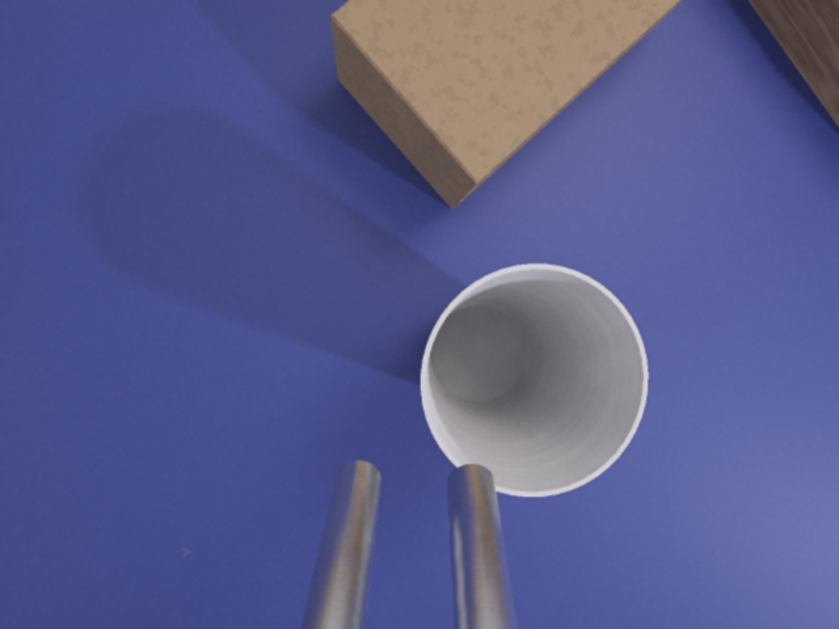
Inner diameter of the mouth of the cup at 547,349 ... 6.0 centimetres
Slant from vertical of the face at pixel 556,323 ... 8°
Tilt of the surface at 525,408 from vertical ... 8°
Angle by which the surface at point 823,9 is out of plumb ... 0°
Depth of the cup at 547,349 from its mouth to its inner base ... 7.5 centimetres
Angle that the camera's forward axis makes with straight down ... 6°
